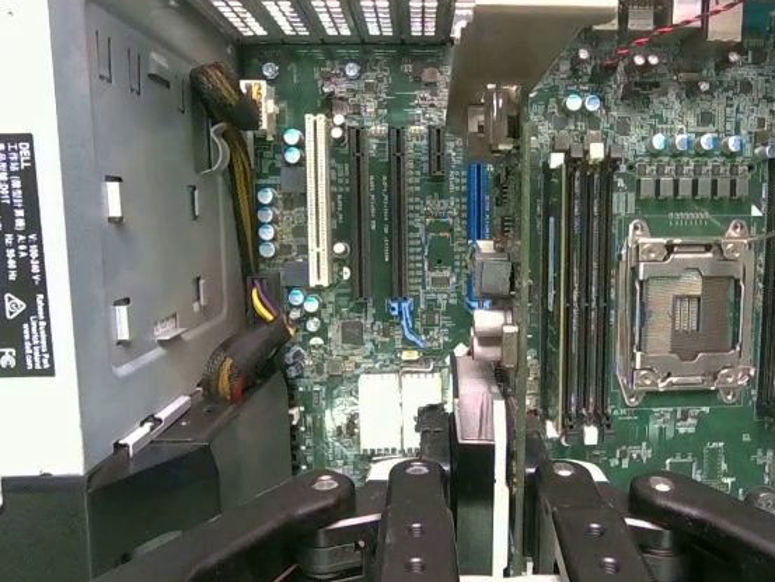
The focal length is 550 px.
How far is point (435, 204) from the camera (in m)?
0.290
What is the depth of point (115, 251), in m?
0.170
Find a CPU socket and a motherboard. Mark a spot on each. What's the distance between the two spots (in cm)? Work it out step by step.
CPU socket: pixel (683, 288), depth: about 29.8 cm
Motherboard: pixel (680, 147), depth: about 28.7 cm
Gap across the image: about 7.4 cm
Depth gap = 29.8 - 28.7 = 1.1 cm
Straight-line distance = sqrt(gap across the image^2 + depth gap^2) = sqrt(7.4^2 + 1.1^2) = 7.5 cm
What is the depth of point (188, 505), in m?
0.176
